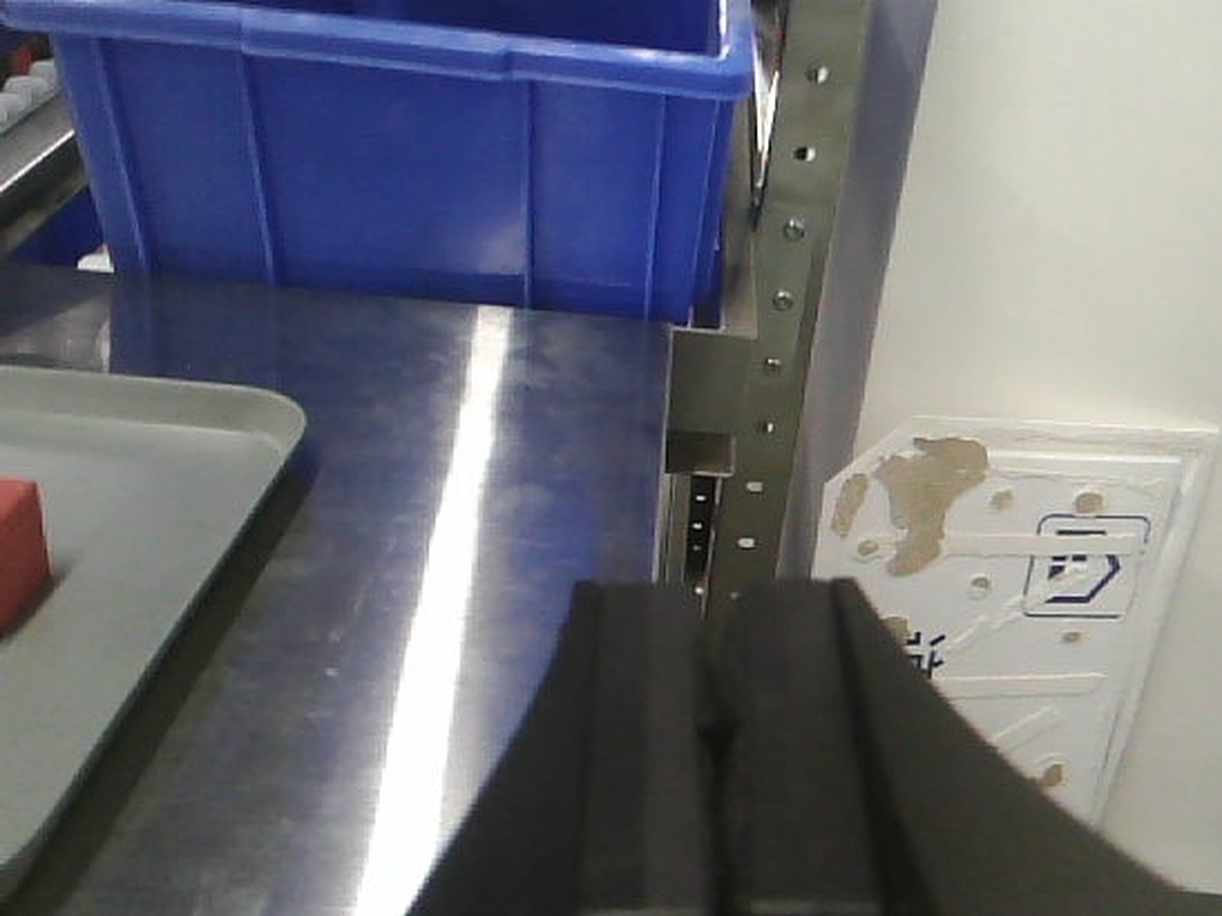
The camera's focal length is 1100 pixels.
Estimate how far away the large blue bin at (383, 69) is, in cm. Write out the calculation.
Physical size: about 31.2 cm
Edges: (57, 39), (738, 102)
Size in pixels = sqrt((738 - 57)^2 + (102 - 39)^2) = 684 px
Depth = focal length * physical size / size in pixels = 1100 * 31.2 / 684 = 50.2 cm
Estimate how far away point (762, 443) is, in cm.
73.5
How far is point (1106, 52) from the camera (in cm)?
71.6
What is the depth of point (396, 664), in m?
0.340
